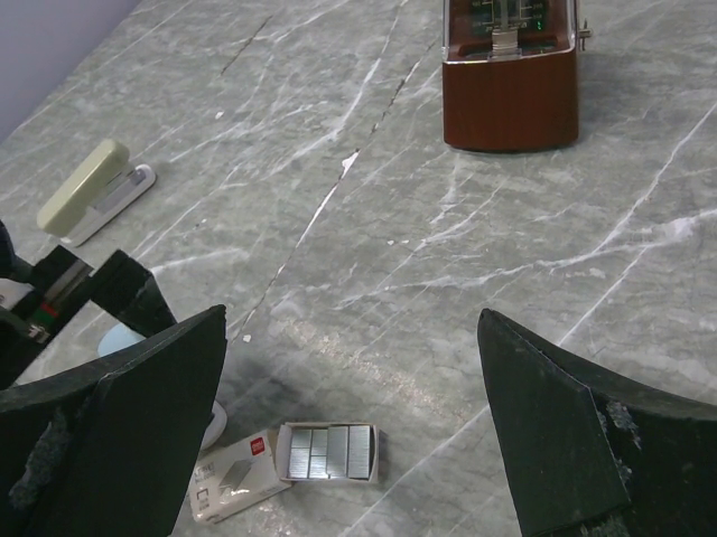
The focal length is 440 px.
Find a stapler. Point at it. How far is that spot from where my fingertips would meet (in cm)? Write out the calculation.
Where the fingertips would meet: pixel (350, 321), depth ≈ 14.9 cm
Stapler: pixel (105, 184), depth ≈ 39.9 cm
Forward = object depth - fingertip depth = 39.9 - 14.9 = 25.0 cm
Right of the fingertips ≈ -23.2 cm
Down from the fingertips ≈ -9.4 cm
Total distance = sqrt(forward^2 + right^2 + down^2) = sqrt(25.0^2 + (-23.2)^2 + (-9.4)^2) = 35.4 cm
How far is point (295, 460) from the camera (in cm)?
25.3
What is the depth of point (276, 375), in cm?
29.0
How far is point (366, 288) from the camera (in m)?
0.301
